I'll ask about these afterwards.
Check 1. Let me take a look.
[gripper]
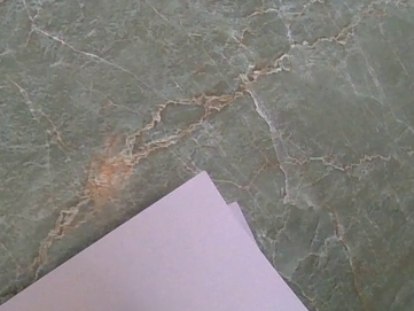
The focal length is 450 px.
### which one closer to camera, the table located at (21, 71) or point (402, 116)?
Should be the table located at (21, 71).

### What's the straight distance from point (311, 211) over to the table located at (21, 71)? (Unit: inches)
About 4.0 in apart.

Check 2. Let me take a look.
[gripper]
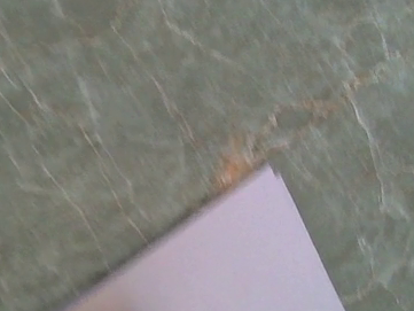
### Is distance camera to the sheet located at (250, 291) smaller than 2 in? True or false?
false

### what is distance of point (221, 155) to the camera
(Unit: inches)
The camera is 4.8 in from point (221, 155).

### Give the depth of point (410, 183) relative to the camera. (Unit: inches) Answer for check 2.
6.6 in.

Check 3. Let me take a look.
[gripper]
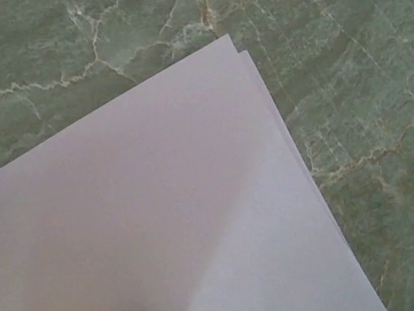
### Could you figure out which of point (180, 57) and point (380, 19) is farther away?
Probably point (380, 19).

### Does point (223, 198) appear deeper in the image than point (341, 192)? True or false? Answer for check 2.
false

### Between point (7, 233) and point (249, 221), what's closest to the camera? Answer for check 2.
Point (7, 233) is closer to the camera.

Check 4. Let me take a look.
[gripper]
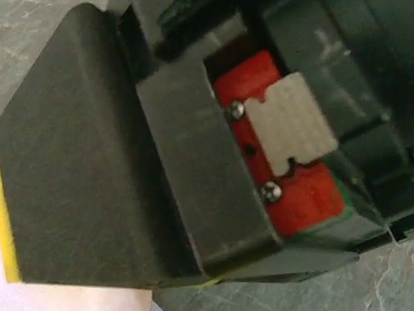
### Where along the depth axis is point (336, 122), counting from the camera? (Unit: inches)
1.8 in, roughly.

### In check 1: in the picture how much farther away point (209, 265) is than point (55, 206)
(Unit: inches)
I'd say 0.8 in.

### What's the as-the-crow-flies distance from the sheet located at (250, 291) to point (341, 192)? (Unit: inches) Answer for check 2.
Just about 1.9 in.

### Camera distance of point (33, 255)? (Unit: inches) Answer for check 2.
3.4 in.

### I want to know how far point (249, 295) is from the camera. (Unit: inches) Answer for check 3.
That's 4.2 in.

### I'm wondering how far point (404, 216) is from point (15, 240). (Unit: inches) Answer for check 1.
Just about 5.7 in.

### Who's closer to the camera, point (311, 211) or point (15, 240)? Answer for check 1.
Point (15, 240) sits closer.

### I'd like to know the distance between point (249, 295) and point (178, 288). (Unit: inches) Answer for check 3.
Straight line: 0.7 in.

